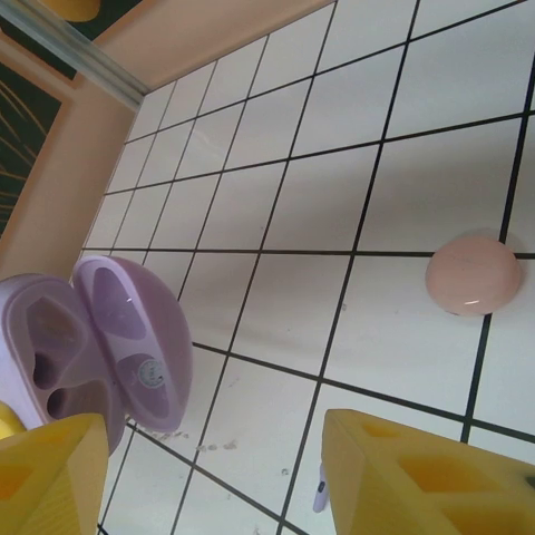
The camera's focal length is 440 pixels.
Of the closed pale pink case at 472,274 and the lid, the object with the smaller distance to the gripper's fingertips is the lid.
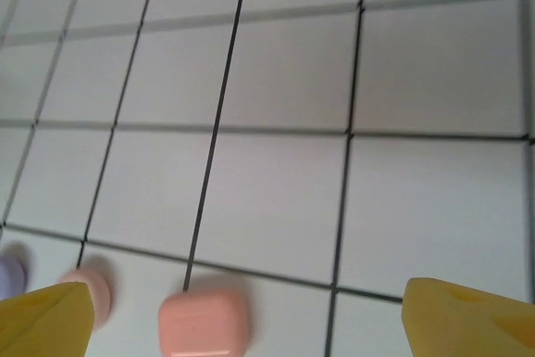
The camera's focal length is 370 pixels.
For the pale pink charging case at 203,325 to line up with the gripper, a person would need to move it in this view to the right.
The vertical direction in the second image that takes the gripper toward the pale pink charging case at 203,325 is down.
